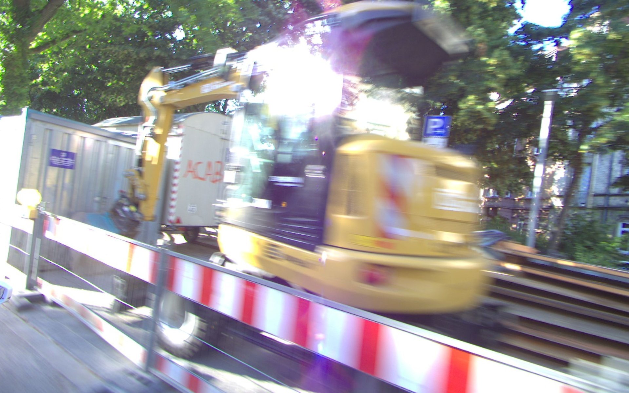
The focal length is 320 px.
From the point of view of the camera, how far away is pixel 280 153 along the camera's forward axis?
7.91 ft

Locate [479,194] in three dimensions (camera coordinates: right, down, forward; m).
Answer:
(1.26, -0.08, 2.49)

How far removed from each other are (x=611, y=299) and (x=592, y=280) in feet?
0.93

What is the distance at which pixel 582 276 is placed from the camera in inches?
159

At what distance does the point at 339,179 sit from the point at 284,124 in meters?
0.60

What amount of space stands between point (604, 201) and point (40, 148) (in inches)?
1134

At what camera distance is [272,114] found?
2.52 metres

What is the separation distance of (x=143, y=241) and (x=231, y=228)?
383 centimetres

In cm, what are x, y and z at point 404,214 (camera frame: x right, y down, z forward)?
(53, 6, 196)

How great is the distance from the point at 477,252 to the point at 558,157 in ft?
40.6

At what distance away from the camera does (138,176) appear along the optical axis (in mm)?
4743

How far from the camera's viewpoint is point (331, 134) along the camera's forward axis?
2.12 meters

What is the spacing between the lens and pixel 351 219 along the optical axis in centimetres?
202

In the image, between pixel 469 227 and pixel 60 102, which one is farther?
pixel 60 102

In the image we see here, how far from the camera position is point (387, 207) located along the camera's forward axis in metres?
1.96

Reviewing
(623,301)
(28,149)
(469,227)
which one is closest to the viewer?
(469,227)

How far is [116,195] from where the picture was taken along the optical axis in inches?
217

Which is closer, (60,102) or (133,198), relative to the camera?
(133,198)

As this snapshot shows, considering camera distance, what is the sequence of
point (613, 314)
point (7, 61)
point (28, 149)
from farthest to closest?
point (7, 61)
point (28, 149)
point (613, 314)

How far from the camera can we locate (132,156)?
5654 millimetres

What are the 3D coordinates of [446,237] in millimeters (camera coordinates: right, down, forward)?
(882, 208, 2182)

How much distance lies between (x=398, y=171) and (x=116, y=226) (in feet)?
15.1

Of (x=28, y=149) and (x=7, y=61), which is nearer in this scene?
(x=28, y=149)
